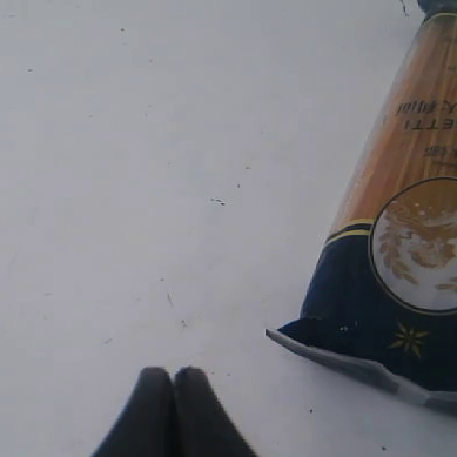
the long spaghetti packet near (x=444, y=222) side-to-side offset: 5 inches right.
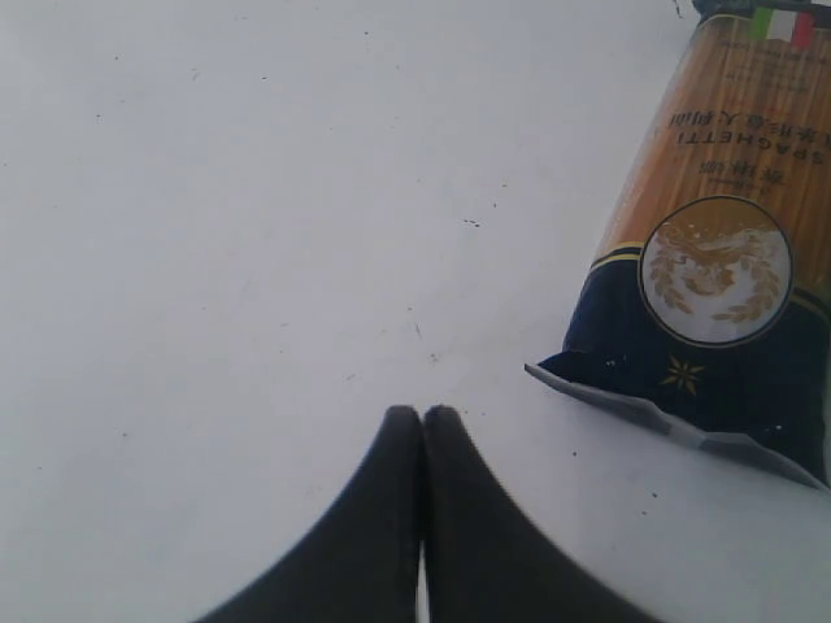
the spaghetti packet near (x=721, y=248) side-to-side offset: 5 inches right.
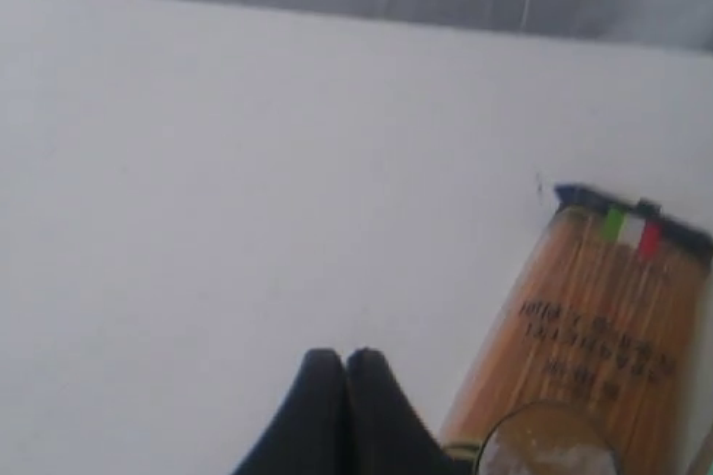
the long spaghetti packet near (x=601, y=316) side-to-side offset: 5 inches right.
